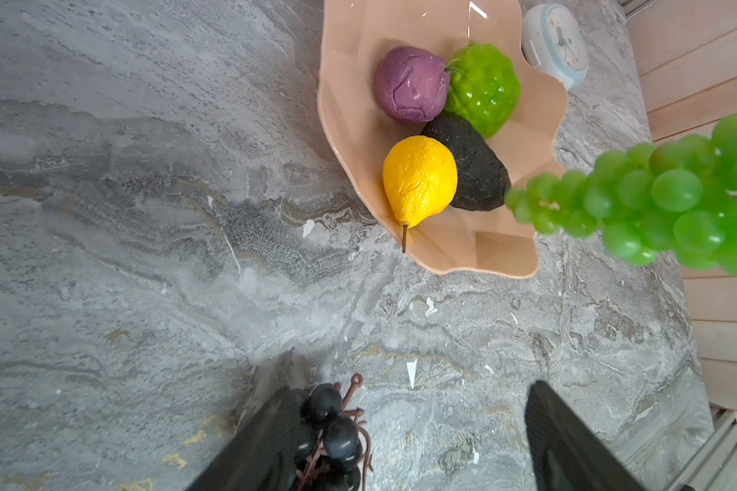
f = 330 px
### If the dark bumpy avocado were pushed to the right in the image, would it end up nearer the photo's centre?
no

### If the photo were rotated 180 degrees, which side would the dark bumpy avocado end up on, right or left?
left

